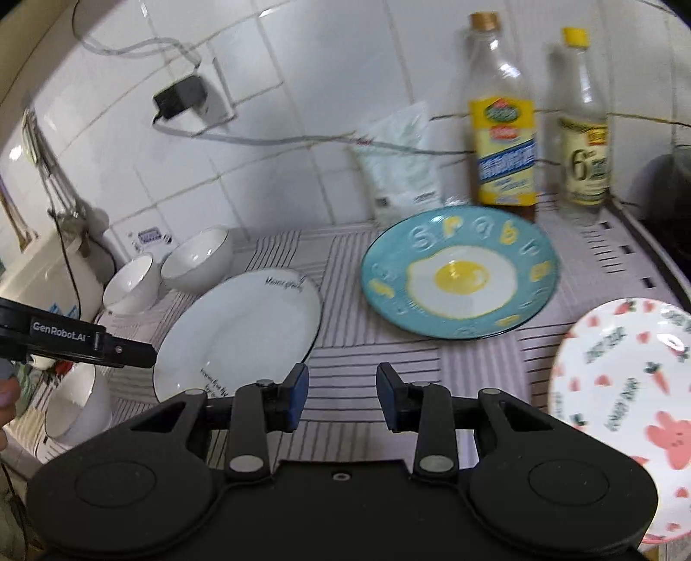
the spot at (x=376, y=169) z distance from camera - 0.37 meters.
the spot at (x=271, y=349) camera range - 0.29 meters.
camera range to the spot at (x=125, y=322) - 0.47 meters.
